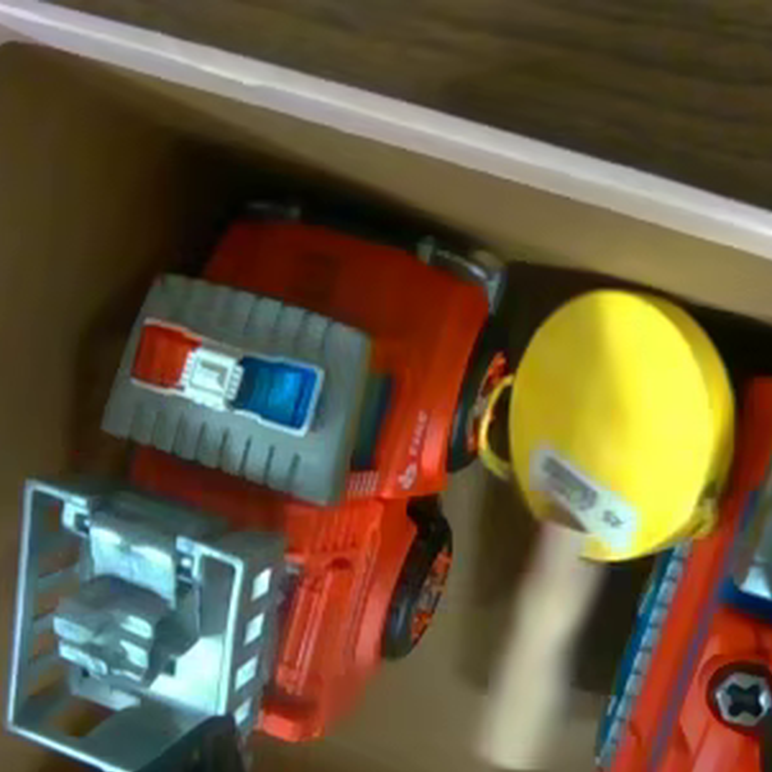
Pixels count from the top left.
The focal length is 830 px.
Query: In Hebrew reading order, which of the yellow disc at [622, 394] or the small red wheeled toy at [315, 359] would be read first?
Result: the yellow disc
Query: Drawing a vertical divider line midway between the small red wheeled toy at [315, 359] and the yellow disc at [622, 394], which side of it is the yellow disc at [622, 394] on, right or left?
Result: right
